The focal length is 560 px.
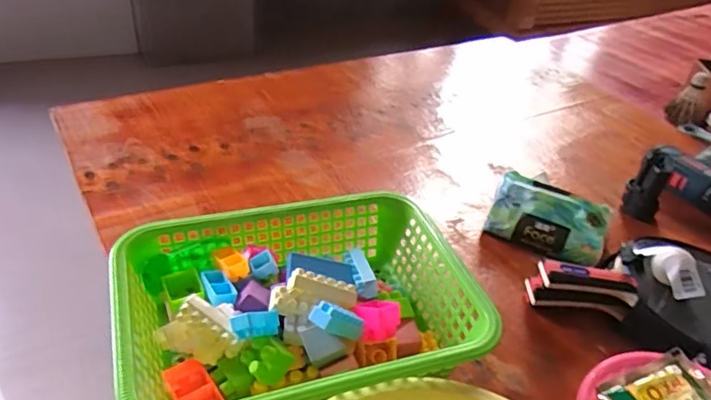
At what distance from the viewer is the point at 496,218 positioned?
2.178 feet

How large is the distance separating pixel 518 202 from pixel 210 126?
457 mm

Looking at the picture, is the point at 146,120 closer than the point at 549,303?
No

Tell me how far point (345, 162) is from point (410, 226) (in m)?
0.240

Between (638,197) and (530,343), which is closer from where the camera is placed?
(530,343)

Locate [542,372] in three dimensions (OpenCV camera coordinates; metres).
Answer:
(0.174, 0.160, 0.512)

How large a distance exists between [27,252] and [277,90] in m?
0.920

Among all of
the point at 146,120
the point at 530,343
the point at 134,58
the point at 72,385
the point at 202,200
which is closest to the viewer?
the point at 530,343

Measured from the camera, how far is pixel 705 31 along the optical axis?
1421 millimetres

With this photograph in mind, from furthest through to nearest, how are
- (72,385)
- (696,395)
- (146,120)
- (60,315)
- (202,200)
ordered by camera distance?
(60,315) → (72,385) → (146,120) → (202,200) → (696,395)

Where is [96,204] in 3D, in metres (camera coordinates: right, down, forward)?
(-0.301, 0.006, 0.654)

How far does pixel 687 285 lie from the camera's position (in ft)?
1.792

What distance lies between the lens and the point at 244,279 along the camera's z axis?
19.94 inches

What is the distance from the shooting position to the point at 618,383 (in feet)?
1.466

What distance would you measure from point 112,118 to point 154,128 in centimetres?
6.5

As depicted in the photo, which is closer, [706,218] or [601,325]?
[601,325]

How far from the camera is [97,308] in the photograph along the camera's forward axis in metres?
1.171

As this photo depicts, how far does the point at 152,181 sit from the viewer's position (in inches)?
27.86

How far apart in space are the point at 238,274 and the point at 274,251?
63mm

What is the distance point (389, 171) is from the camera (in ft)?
2.554

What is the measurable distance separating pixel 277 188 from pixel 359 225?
0.180 meters

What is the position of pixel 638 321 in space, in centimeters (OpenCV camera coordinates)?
(28.2, 12.2, 55.1)

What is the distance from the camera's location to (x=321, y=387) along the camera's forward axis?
1.307ft
